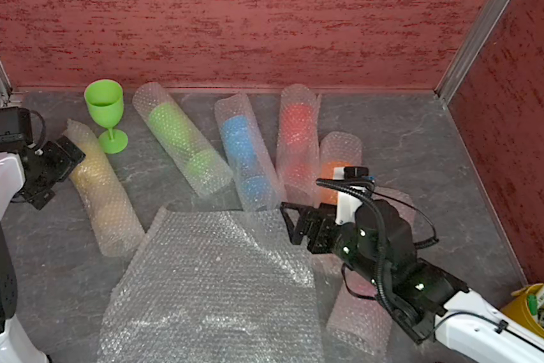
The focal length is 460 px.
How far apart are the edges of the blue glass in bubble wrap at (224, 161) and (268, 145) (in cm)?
10.4
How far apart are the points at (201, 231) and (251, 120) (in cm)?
28.2
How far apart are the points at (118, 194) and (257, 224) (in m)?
0.293
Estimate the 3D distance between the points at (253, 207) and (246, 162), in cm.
10.5
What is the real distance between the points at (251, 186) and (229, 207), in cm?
8.9
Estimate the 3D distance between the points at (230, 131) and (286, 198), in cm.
19.7
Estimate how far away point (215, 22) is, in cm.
108.5
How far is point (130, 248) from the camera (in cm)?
93.8
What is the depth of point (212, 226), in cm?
97.7
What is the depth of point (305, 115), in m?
1.071
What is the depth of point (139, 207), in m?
1.007
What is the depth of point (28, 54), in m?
1.178
